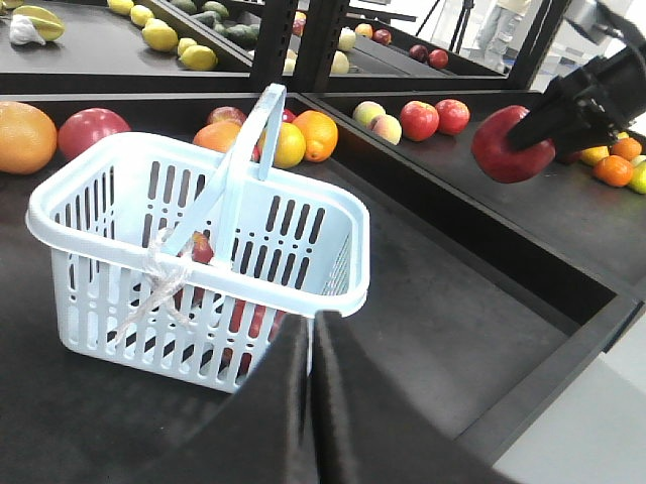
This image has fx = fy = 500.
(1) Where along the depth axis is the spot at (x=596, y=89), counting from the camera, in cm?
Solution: 48.3 cm
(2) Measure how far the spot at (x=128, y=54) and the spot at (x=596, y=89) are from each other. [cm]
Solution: 99.7 cm
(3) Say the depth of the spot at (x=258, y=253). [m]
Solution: 0.613 m
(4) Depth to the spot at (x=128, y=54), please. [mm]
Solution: 1161 mm
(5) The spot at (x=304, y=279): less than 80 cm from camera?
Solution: yes
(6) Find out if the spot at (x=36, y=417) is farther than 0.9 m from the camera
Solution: no
